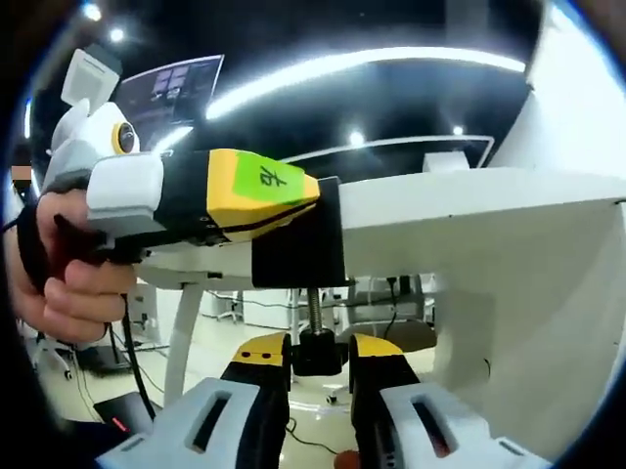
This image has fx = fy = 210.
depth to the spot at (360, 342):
0.09 meters
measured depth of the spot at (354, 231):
0.10 meters
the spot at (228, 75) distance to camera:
1.71 meters
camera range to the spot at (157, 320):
1.32 meters
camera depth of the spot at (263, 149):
3.25 meters
